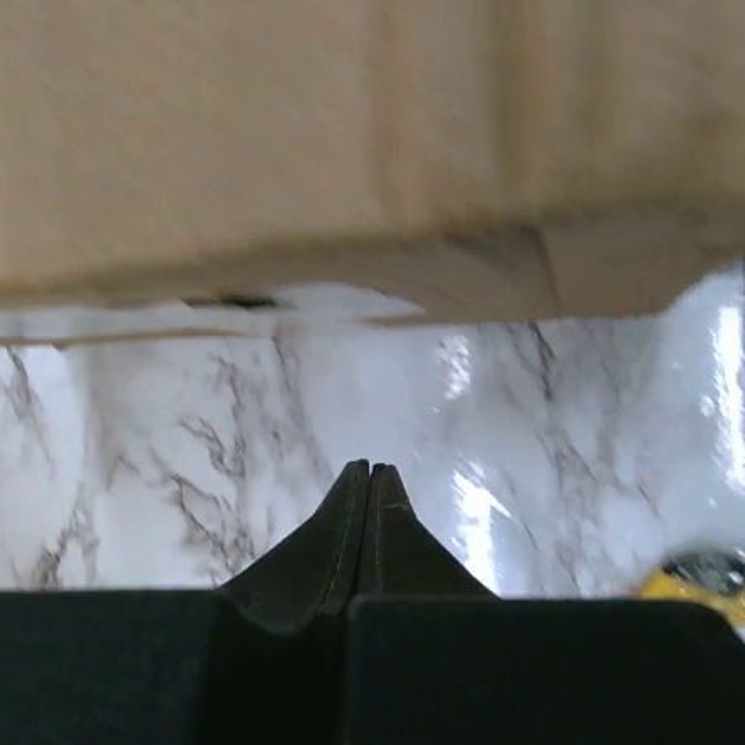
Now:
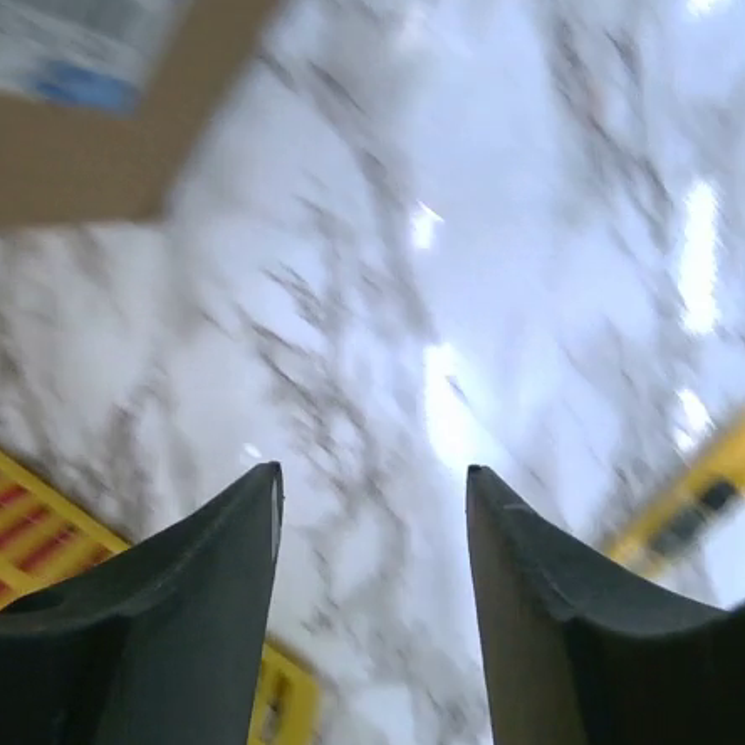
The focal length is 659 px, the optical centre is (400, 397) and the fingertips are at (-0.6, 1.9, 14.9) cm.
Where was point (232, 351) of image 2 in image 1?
[150, 497]
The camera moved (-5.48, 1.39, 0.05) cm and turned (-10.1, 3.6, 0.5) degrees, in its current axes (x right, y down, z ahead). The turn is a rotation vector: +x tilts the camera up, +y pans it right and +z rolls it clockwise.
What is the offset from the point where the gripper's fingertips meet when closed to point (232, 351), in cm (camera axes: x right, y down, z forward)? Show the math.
In image 1: (150, 497)
Lens distortion: small
Without the rotation = (150, 497) rotated by (10.1, -3.6, -0.5) degrees = (105, 383)
Parallax in x = 105 - 232 = -127 px
Pixels from centre = 105 - 400 = -295 px
Depth = (focal length * move right - pixels from centre * move ahead) / parallax = (659 * (-5.48) - (-295) * 0.05) / (-127) = (-3611.32 - (-14.75)) / (-127) = -3596.57 / (-127) = 28.3 cm
Right of the camera = (x - centre x) * depth / focal length = (232 - 400) * 28.3 / 659 = -7.2 cm
Down from the camera = (y - centre y) * depth / focal length = (351 - 397) * 28.3 / 659 = -2.0 cm
Offset = (right, down, depth) - fingertips = (-7.2, -2.0, 28.3) - (-0.6, 1.9, 14.9) = (-6.6, -3.9, 13.4) cm
Between the fingers? no
